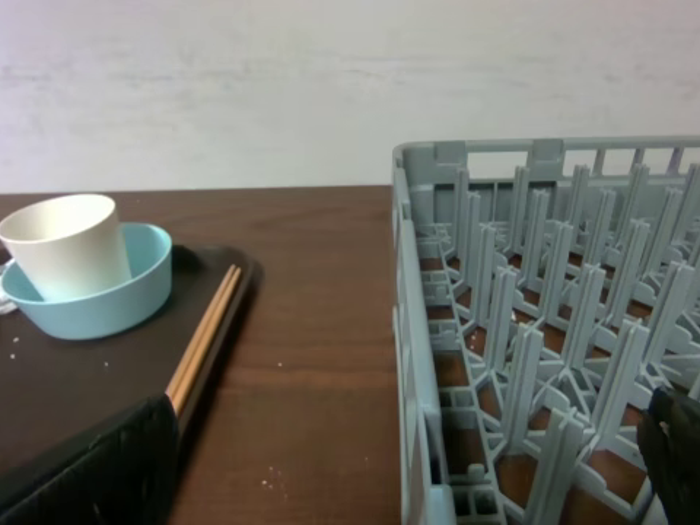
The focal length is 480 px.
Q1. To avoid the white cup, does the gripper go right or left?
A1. Right.

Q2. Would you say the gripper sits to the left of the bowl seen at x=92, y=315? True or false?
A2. False.

